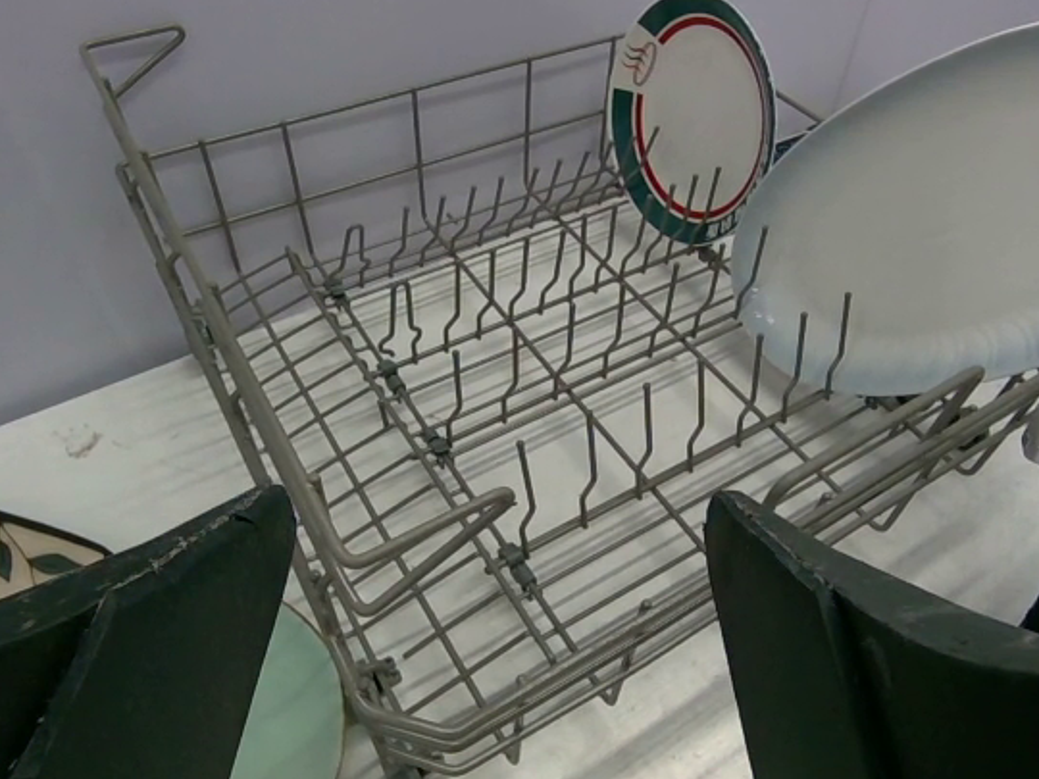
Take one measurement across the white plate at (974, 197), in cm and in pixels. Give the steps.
Real size ≈ 18.5 cm
Opposite edges: (926, 66), (983, 368)
Size in the image = √((983 − 926)² + (368 − 66)²) = 307 px
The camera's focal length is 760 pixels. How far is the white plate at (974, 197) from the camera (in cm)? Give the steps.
Depth = focal length × real size / size in the image = 760 × 18.5 / 307 = 45.8 cm
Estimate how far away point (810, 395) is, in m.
0.592
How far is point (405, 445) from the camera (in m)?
0.558
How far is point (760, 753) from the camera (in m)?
0.115
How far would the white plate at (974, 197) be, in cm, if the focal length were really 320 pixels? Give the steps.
Depth = focal length × real size / size in the image = 320 × 18.5 / 307 = 19.3 cm
